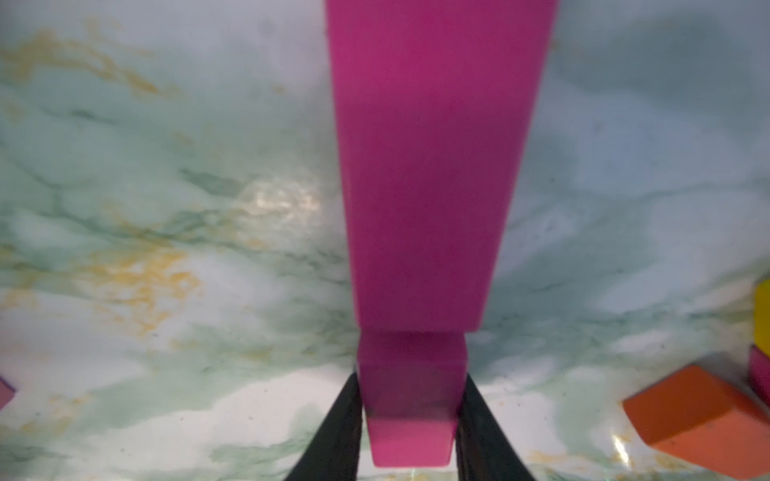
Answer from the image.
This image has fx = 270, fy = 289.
Figure out the distance from the fingertips to the magenta block.
Answer:
About 2.1 cm
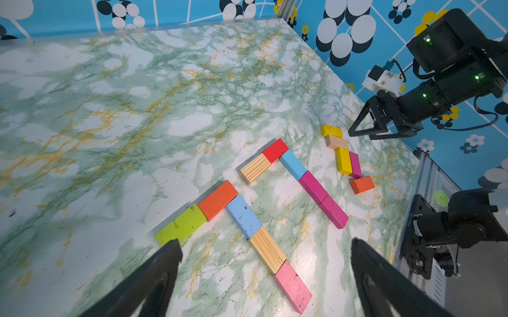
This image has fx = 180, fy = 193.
Figure out the distance from the fingertips to the green block.
Answer:
About 19.3 cm
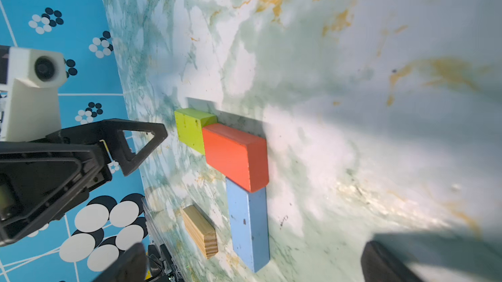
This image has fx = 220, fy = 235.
Figure out the distance from the fingertips to the round dark lens seen at x=39, y=70.
Answer:
About 24.4 cm
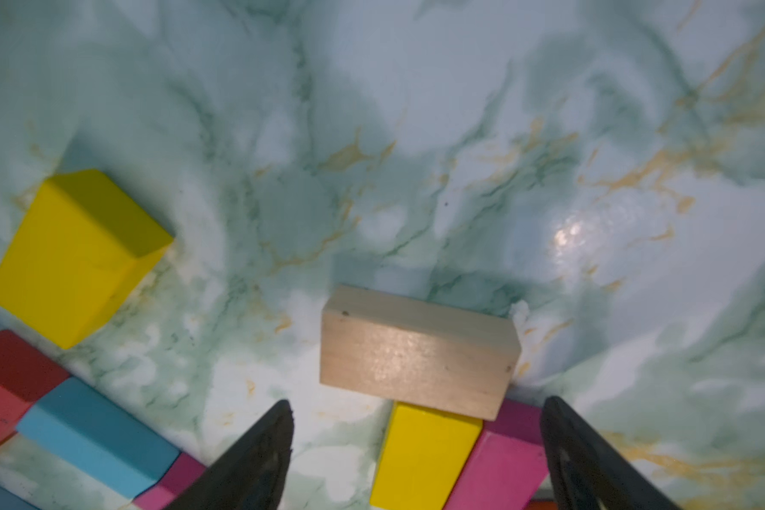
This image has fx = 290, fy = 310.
Figure out the distance from the fingertips to the yellow block seen at x=427, y=454.
Answer:
About 2.2 cm
